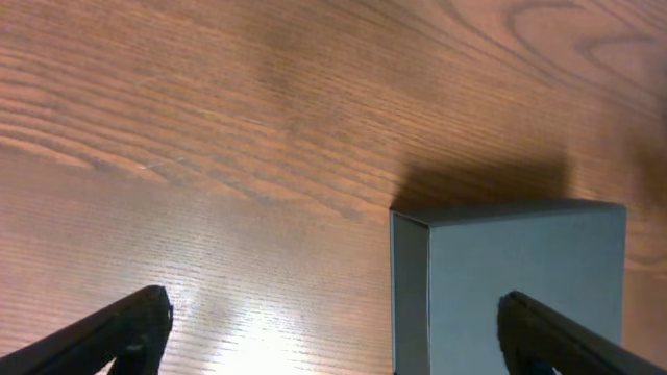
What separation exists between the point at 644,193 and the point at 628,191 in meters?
0.026

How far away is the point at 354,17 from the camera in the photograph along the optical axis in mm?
325

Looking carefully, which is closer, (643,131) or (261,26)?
(261,26)

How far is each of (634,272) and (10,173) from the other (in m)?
0.678

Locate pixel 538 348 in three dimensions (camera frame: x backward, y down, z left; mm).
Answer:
(-78, 37, -47)

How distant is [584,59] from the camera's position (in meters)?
0.391

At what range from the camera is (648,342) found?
447 mm

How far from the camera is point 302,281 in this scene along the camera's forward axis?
0.332 meters

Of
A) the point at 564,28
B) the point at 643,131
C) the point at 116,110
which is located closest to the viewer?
the point at 116,110

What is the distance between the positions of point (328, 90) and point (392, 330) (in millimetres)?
256

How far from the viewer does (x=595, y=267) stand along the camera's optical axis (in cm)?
30.9

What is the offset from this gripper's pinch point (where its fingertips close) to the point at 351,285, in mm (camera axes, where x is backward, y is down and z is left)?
(-249, 66, -17)

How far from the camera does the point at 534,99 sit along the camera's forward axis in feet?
1.242

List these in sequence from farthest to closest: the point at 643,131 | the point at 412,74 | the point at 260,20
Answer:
the point at 643,131 > the point at 412,74 > the point at 260,20

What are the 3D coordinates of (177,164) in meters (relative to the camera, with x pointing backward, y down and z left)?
(-0.298, -0.021, 0.140)

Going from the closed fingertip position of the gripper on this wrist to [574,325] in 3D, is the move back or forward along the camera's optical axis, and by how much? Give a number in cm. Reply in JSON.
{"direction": "back", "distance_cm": 2.3}

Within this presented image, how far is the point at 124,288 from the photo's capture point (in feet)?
0.969

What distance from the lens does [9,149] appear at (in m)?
0.269

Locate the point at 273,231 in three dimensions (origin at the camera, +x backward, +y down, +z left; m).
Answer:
(-0.322, 0.041, 0.060)

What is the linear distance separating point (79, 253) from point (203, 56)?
200 millimetres

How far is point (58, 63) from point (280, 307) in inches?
11.16

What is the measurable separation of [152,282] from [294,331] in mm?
139

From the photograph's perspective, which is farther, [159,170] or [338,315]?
[338,315]

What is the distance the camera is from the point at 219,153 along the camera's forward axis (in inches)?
12.05

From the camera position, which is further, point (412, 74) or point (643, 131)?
point (643, 131)

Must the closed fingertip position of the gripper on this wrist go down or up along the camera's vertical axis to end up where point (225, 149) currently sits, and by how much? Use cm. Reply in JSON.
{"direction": "up", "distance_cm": 6.9}

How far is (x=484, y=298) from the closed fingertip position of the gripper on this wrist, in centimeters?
23.4
